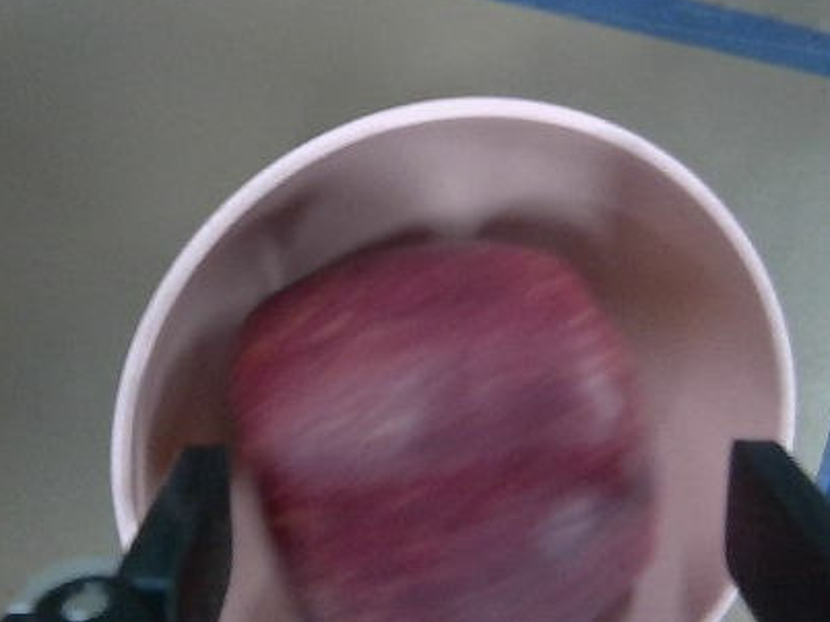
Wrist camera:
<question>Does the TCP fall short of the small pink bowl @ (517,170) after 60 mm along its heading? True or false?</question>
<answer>False</answer>
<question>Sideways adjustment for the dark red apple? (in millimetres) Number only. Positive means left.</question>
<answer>+6</answer>
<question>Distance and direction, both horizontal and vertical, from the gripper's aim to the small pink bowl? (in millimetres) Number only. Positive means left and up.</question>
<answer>[-9, +48]</answer>
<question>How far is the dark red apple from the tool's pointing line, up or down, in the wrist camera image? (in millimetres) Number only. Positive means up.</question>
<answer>+9</answer>
